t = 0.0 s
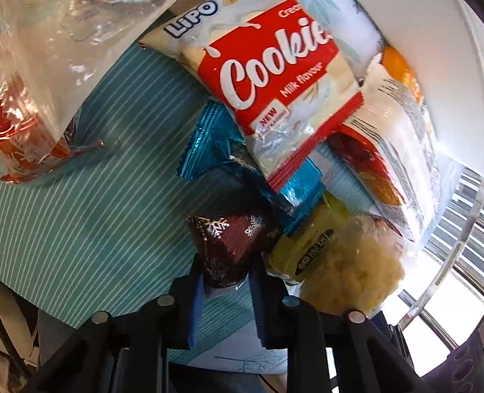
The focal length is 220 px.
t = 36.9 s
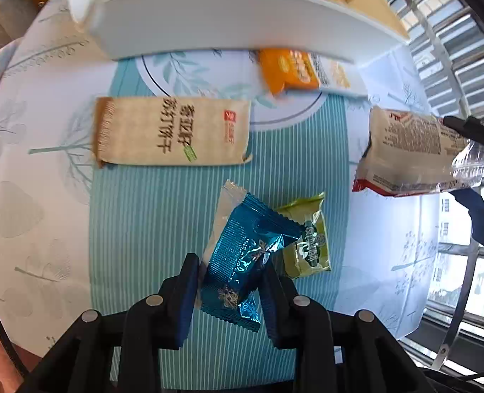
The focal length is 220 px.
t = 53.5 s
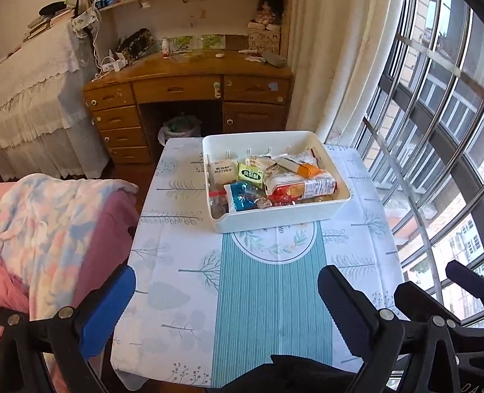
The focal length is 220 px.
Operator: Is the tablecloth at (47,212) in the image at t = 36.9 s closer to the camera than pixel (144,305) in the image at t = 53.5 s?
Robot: Yes.
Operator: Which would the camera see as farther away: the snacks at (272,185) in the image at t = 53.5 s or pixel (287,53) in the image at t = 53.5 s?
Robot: Pixel (287,53) in the image at t = 53.5 s.
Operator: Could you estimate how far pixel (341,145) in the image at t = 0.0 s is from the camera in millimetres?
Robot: 114 millimetres.
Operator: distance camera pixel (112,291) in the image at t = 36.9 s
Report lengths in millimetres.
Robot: 137 millimetres.
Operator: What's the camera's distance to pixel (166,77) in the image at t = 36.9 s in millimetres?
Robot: 151 millimetres.
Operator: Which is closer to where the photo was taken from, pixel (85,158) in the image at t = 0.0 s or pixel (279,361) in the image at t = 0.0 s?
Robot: Pixel (85,158) in the image at t = 0.0 s.
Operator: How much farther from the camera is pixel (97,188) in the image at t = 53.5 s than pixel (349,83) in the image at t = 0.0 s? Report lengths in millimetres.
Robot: 582 millimetres.
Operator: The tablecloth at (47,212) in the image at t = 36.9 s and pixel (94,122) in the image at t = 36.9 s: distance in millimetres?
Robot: 84 millimetres.
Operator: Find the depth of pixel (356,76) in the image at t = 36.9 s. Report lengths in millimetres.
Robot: 191 millimetres.
